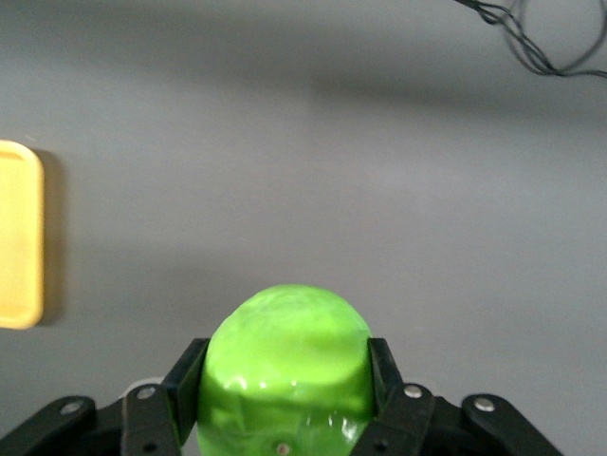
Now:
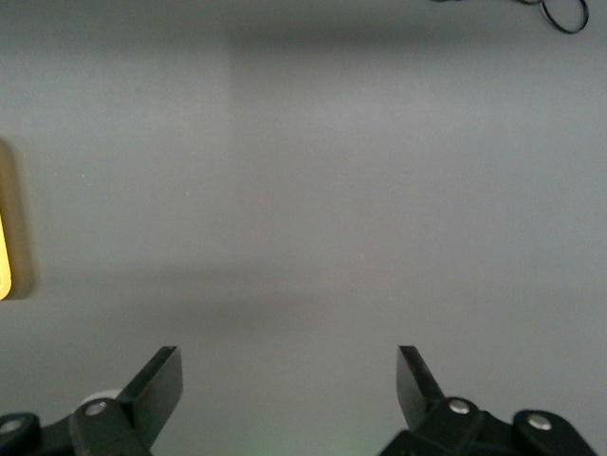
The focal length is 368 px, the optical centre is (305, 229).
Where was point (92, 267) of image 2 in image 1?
[129, 302]
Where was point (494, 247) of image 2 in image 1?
[561, 333]
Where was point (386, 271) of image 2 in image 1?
[443, 344]
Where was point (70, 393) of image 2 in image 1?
hidden
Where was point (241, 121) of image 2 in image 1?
[313, 169]
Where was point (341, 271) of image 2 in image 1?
[396, 338]
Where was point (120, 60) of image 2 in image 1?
[194, 91]
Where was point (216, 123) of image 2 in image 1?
[286, 168]
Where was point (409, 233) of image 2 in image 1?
[473, 307]
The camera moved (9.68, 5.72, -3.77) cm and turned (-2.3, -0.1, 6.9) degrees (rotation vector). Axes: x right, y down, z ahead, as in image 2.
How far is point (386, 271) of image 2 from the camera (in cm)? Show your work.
In image 1: (443, 344)
Lens distortion: small
Without the rotation = (443, 344) rotated by (2.3, 0.1, -6.9) degrees = (454, 311)
Disparity in x = 454 - 386 = 68 px
Pixels from centre = 454 - 305 = 149 px
Depth = (focal length * move right - pixels from centre * move ahead) / disparity = (368 * 9.68 - 149 * (-3.77)) / 68 = (3562.24 - (-561.73)) / 68 = 4123.97 / 68 = 60.6 cm
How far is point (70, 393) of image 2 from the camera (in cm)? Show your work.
In image 1: hidden, so can't triangulate
Depth by eye: about 64.1 cm
